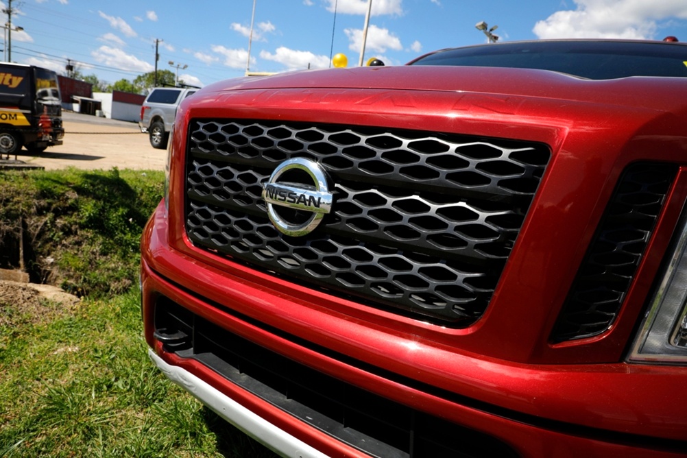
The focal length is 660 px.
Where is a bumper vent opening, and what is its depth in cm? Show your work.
Position in the image: (616, 252)
Edges: (573, 339), (658, 164)
Span in pixels = √((658 − 573)² + (339 − 164)²) = 195 px
Real span ≈ 39.3 cm
Depth = focal length × real span / span in pixels = 660 × 39.3 / 195 = 133.0 cm
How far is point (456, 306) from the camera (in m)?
1.379
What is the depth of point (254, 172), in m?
1.516
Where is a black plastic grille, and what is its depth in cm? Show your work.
Position in the image: (378, 210)
Edges: (186, 183), (519, 230)
Span in pixels = √((519 − 186)² + (230 − 183)²) = 336 px
Real span ≈ 72.3 cm
Depth = focal length × real span / span in pixels = 660 × 72.3 / 336 = 142.0 cm
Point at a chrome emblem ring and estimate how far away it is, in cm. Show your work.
Position in the image: (297, 196)
Edges: (292, 236), (303, 157)
Span in pixels = √((303 − 292)² + (236 − 157)²) = 80 px
Real span ≈ 17.5 cm
Depth = focal length × real span / span in pixels = 660 × 17.5 / 80 = 144.4 cm
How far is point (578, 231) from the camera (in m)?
1.325
